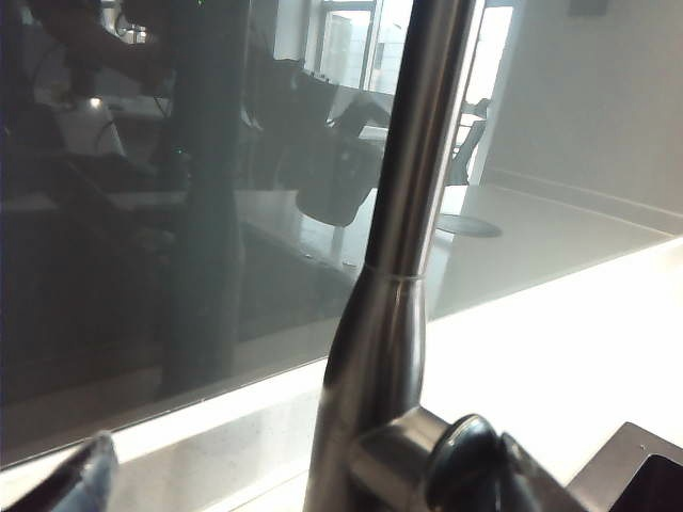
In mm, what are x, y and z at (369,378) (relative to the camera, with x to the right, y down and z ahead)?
(7, 45, 180)

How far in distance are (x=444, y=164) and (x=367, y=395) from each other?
0.09 m

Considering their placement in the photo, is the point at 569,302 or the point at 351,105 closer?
the point at 351,105

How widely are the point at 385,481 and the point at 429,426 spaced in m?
0.03

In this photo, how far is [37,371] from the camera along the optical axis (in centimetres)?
19.0

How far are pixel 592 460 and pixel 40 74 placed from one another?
355 mm

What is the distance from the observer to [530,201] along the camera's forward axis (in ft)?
1.39

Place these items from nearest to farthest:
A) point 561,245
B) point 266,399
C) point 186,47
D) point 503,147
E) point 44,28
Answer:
point 44,28 < point 186,47 < point 266,399 < point 503,147 < point 561,245

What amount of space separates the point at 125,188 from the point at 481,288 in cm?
30.1

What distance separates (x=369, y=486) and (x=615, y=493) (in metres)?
0.19

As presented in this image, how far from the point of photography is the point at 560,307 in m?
0.50

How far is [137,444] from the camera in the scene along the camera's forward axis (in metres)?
0.20

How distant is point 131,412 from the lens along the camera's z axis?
221mm

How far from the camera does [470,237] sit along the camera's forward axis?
0.37m

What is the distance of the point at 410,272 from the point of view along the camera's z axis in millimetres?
175

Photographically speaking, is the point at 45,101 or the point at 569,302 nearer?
the point at 45,101

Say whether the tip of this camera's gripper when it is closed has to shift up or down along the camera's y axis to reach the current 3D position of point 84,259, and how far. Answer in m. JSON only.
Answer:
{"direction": "up", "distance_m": 0.037}

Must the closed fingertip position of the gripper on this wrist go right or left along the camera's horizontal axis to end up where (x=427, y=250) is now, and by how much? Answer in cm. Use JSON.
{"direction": "right", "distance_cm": 3.7}

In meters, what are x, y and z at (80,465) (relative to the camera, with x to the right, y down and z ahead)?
(-0.047, 0.037, 0.085)

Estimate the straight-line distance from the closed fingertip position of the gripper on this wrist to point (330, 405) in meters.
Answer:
0.10

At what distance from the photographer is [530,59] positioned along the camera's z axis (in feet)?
1.16

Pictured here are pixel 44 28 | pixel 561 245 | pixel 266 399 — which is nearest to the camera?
pixel 44 28

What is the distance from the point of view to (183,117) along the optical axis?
19.6 centimetres

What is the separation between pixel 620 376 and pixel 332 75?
37.8 cm

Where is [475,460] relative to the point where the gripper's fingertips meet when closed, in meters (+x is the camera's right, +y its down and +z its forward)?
(0.035, 0.004, 0.007)

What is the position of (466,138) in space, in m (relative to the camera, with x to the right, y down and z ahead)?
(0.080, -0.082, 0.332)

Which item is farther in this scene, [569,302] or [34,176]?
[569,302]
